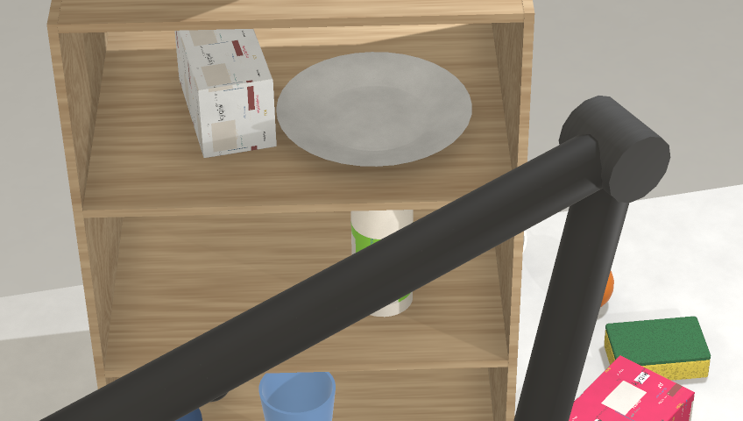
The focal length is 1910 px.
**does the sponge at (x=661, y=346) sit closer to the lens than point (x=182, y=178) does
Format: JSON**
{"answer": false}

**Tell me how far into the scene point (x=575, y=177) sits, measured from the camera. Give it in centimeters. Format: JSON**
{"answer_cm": 138}

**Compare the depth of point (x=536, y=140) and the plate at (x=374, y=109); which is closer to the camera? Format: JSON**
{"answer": "plate at (x=374, y=109)"}

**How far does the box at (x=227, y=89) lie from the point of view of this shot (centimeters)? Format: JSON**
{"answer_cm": 168}

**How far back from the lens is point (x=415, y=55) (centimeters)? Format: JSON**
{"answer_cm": 184}

